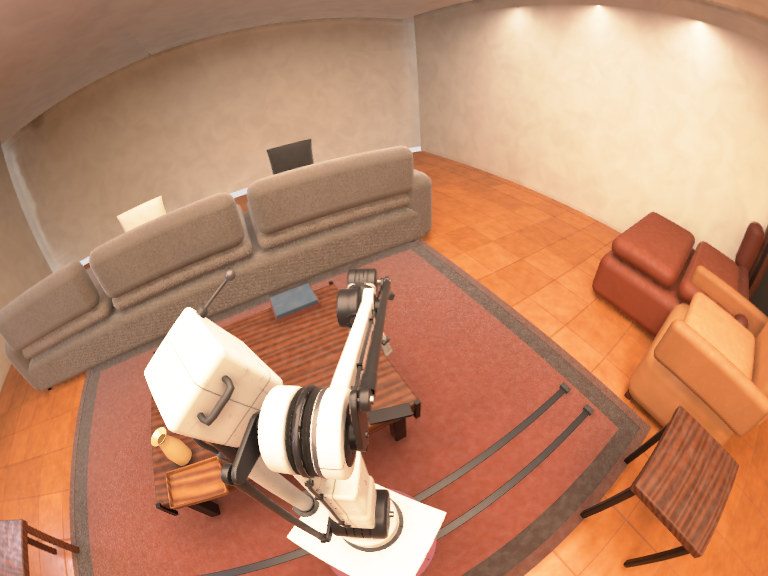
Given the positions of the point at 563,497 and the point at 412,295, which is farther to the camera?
the point at 412,295

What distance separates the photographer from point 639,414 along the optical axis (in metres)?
1.348

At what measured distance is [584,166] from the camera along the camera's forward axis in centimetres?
328.1

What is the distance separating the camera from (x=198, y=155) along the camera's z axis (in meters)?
4.622

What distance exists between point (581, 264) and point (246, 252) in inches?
126.28

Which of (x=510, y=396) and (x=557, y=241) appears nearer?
(x=510, y=396)

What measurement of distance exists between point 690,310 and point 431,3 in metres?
5.843

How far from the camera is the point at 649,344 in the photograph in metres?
1.754

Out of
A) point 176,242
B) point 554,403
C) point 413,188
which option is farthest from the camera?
point 413,188

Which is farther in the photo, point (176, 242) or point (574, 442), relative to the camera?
point (176, 242)

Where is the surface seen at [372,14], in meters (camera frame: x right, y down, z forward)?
(-0.231, -5.503, 4.297)

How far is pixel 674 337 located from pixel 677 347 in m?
0.061

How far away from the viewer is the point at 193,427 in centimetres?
29.3

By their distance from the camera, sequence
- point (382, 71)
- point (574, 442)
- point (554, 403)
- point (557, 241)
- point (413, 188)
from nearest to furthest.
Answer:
1. point (574, 442)
2. point (554, 403)
3. point (413, 188)
4. point (557, 241)
5. point (382, 71)

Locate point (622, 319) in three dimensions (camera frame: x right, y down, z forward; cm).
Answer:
(204.2, 27.0, 200.8)

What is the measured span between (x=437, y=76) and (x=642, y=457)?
6536 millimetres

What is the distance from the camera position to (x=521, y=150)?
4154 millimetres

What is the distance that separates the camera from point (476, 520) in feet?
3.575

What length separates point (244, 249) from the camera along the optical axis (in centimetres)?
230.2

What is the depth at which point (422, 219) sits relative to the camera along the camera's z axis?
299.6 centimetres

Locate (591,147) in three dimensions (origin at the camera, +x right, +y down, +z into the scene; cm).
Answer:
(277.1, -187.7, 305.2)

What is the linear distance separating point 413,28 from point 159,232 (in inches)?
267.24

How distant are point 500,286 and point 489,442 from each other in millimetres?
1435
